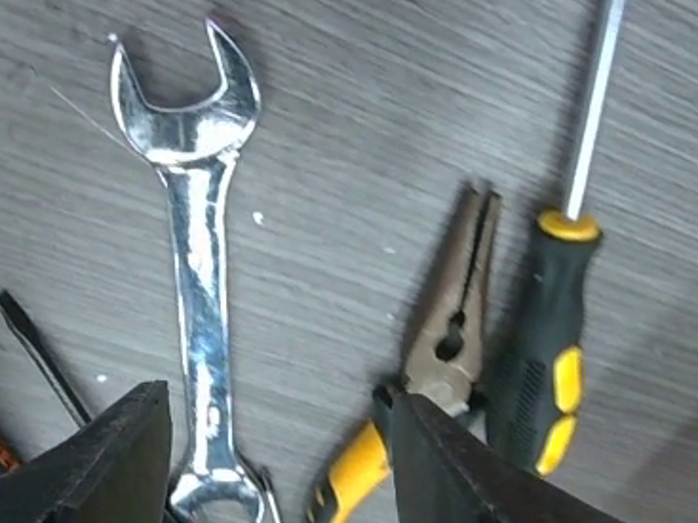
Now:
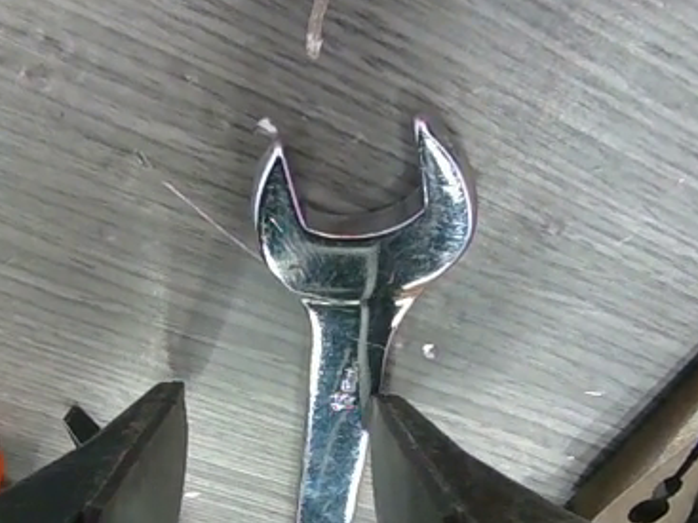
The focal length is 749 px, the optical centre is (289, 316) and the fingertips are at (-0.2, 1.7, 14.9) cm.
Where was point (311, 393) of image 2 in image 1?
[175, 259]
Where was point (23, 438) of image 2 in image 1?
out of view
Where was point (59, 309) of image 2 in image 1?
out of view
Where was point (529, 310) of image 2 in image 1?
[323, 177]
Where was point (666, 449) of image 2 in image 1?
[446, 286]
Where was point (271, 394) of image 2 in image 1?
[149, 269]
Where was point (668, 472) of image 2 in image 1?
[453, 307]
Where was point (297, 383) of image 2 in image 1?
[167, 256]
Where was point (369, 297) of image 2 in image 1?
[200, 160]
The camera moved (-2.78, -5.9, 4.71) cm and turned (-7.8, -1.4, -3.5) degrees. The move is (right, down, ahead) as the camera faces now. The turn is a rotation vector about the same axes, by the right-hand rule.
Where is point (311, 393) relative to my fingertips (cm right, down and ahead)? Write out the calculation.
Match in image 1: (175, 259)
Lens distortion: small
With the camera's turn undone = (175, 259) rotated by (7.8, 1.4, 3.5) degrees = (198, 149)
Disparity in y = 149 − 393 = -244 px
Pixels from centre = 149 − 316 = -167 px
Depth = (focal length × move down − pixels from centre × move ahead) / disparity = (749 × (-5.9) − (-167) × 4.71) / (-244) = (-4419.1 − (-786.57)) / (-244) = -3632.53 / (-244) = 14.9 cm
Right of the camera = (x − centre x) × depth / focal length = (311 − 289) × 14.9 / 749 = 0.4 cm
Down from the camera = (y − centre y) × depth / focal length = (393 − 316) × 14.9 / 749 = 1.5 cm
From the fingertips = (right, down, depth) − fingertips = (0.4, 1.5, 14.9) − (-0.2, 1.7, 14.9) = (0.6, -0.2, 0.0) cm
Between the fingers? yes
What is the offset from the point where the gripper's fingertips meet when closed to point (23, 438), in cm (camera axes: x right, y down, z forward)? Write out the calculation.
Match in image 1: out of view, so can't triangulate
Depth ≈ 16.9 cm
Right of the camera = (x − centre x) × depth / focal length = (23 − 289) × 16.9 / 749 = -6.0 cm
Down from the camera = (y − centre y) × depth / focal length = (438 − 316) × 16.9 / 749 = 2.8 cm
From the fingertips = (right, down, depth) − fingertips = (-6.0, 2.8, 16.9) − (-0.2, 1.7, 14.9) = (-5.8, 1.1, 2.0) cm
Between the fingers? no
